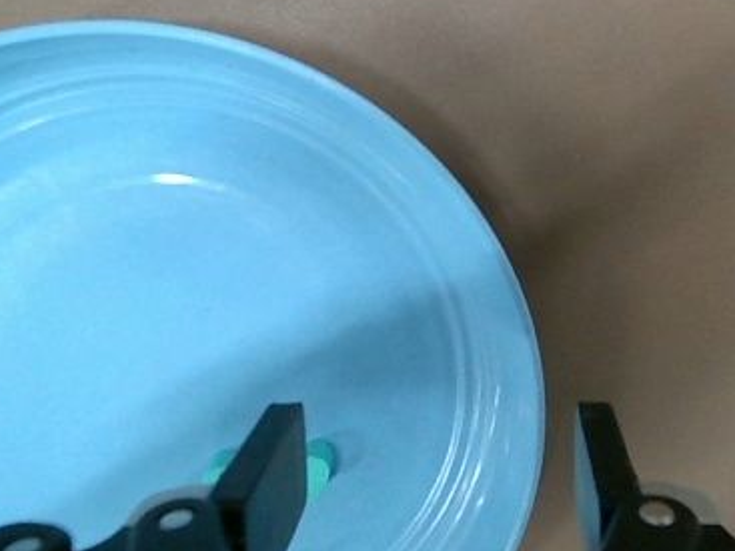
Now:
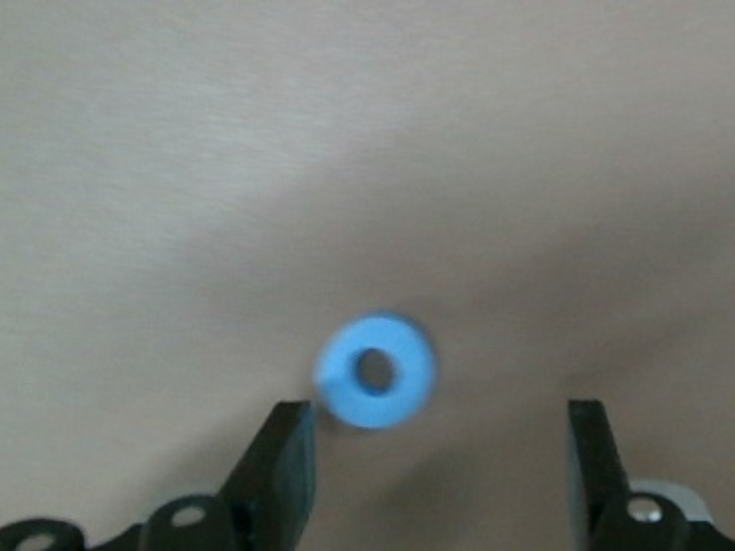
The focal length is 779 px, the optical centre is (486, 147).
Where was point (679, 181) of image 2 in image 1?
out of view
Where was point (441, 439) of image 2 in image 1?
out of view
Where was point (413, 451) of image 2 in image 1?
out of view
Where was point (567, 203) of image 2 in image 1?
out of view
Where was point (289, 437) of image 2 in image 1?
on the gripper
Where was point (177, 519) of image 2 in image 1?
on the gripper
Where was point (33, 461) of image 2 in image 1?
out of view
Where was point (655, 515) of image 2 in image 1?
on the gripper
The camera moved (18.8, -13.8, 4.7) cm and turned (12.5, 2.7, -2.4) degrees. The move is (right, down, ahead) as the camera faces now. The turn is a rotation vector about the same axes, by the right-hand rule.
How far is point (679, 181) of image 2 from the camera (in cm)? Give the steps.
In image 1: out of view, so can't triangulate
Depth ≈ 19.7 cm
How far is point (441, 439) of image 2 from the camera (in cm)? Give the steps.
In image 1: out of view, so can't triangulate
Depth ≈ 18.5 cm
